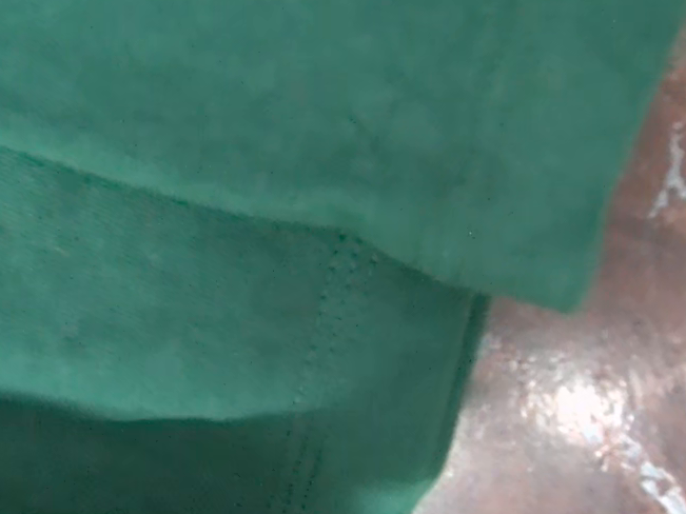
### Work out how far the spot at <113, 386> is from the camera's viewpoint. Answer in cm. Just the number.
11.7

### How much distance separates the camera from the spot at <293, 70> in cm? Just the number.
10.4

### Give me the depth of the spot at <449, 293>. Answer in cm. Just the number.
11.6

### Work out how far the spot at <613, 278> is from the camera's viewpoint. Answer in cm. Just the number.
11.8

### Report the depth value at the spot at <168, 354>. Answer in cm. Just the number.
11.6

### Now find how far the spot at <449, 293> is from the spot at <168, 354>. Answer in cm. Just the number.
4.7

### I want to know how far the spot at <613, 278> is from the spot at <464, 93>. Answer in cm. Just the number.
3.8

